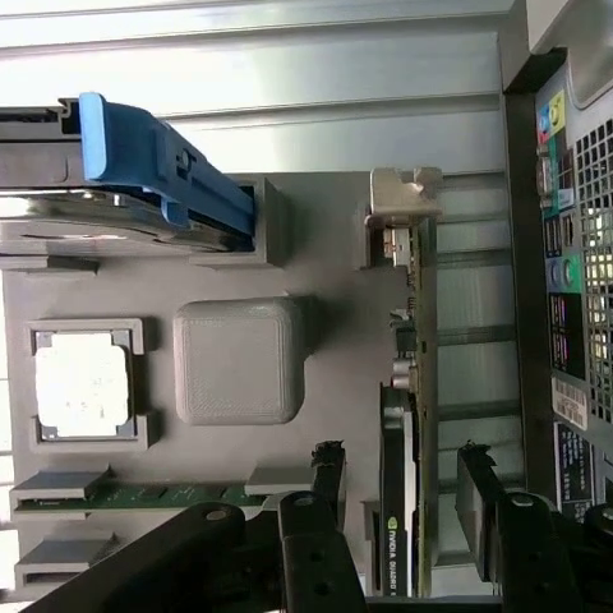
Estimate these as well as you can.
Shifting the grey square block @ [238, 362] which way, right or left in the camera view, would widen the horizontal gap between it and the gpu @ [413, 346]?
Answer:
Left
Under the rule 'ignore the hard drive @ [160, 167] unless it is the farther of it and the gpu @ [413, 346] from the lens', is the hard drive @ [160, 167] ignored?
Answer:
Yes
If you cropped inward from the left edge of this photo, which would be cut off first, the gpu @ [413, 346] or the memory stick @ [134, 491]?
Answer:
The memory stick
In the camera image, is it false that the memory stick @ [134, 491] isn't on the grey square block @ [238, 362]'s right?
Answer:
No
Making a collage where they overlap and the real depth order is kept, which of the gpu @ [413, 346] or the grey square block @ [238, 362] goes behind?
Answer:
The gpu
